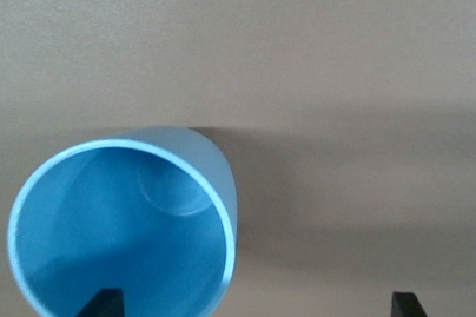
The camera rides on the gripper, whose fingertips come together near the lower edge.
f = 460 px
1. Estimate the distance from the camera to the cup. No need to be exact.
about 246 mm
2. How should I move, left or right, to get my gripper in line with the cup?
left
3. How far is the cup from the tool's pointing line, up or down, in the wrist camera image? No need to be exact.
up 9 mm
